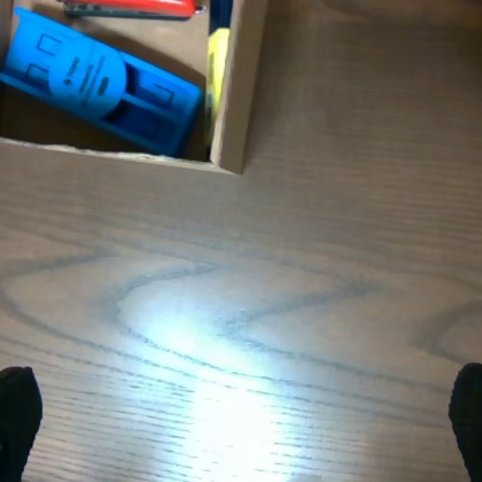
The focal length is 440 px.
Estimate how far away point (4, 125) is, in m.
0.326
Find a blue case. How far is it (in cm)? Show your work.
Location: (141, 102)
Endpoints: (81, 116), (113, 48)
Apparent size = √((113 - 81)² + (116 - 48)²) = 75 px
Actual size ≈ 4.9 cm
Depth = focal length × actual size / apparent size = 440 × 4.9 / 75 = 28.7 cm
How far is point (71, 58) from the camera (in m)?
0.285
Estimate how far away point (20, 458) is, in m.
0.089
